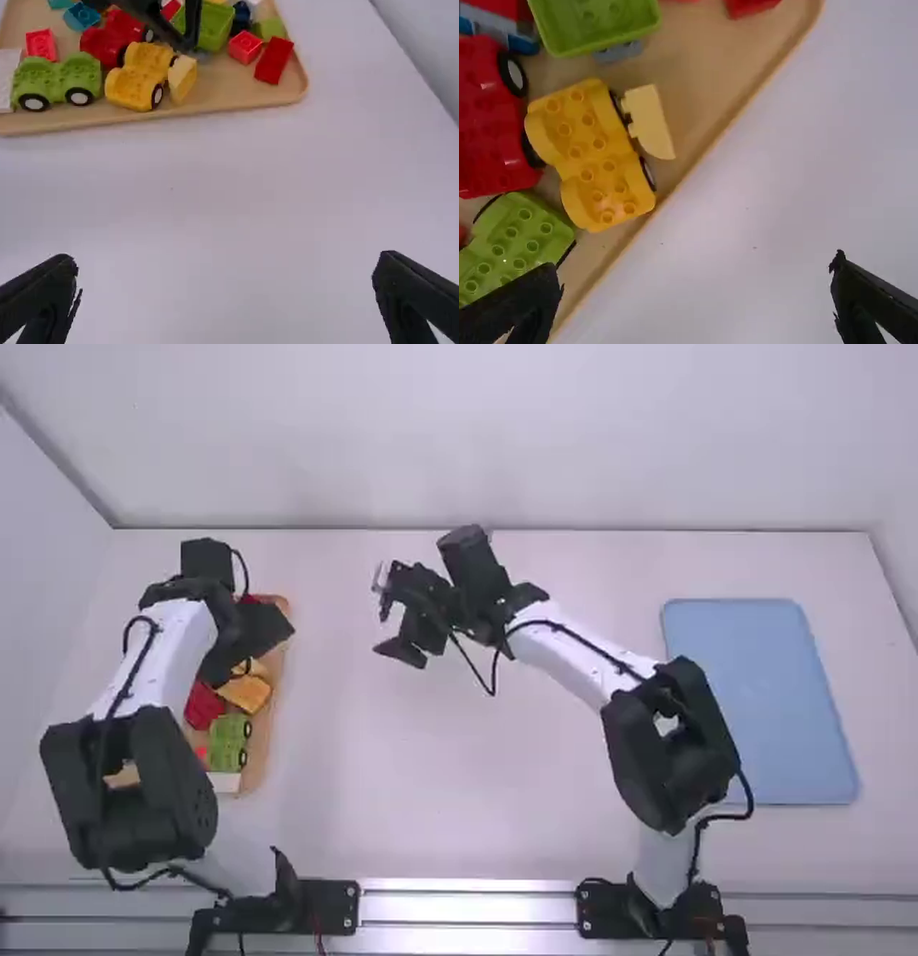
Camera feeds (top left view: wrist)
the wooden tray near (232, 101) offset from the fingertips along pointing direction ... 295 millimeters.
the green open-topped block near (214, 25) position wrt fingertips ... Left by 16 millimeters, up by 47 millimeters, forward by 358 millimeters.
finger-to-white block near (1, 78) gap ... 393 millimeters.
